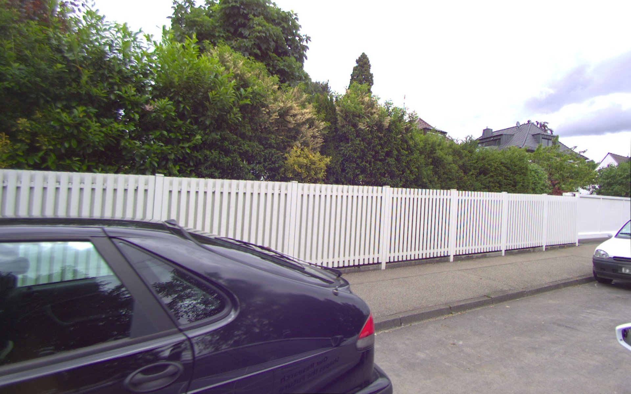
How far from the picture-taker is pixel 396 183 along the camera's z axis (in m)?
7.26

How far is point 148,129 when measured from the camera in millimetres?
5771

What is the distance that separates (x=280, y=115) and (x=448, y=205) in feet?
15.3

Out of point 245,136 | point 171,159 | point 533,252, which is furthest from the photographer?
point 533,252

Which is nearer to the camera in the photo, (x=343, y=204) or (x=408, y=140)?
(x=343, y=204)

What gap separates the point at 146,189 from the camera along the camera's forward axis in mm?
4545

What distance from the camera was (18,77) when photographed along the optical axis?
380 centimetres

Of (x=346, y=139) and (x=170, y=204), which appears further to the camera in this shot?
(x=346, y=139)

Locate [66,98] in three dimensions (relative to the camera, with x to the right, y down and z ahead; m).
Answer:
(-3.29, -1.27, 4.23)

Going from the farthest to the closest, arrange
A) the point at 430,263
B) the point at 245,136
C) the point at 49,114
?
the point at 430,263 → the point at 245,136 → the point at 49,114

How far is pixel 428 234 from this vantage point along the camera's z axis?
743 cm

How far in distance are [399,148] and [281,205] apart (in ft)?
10.0

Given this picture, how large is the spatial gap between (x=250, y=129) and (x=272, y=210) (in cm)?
148

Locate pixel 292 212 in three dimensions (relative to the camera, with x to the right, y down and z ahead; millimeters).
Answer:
(-447, 219, 5694)

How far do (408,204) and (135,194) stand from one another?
5.26m

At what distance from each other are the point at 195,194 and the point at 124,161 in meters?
1.11

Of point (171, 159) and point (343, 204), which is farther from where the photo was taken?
point (343, 204)

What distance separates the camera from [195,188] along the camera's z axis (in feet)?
16.0

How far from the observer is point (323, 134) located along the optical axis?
6303mm

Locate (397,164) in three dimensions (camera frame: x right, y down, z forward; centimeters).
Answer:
(176, -75, 716)

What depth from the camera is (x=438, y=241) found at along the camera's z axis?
763cm

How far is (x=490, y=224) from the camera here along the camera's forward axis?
8.63 metres

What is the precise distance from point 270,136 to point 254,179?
32.2 inches
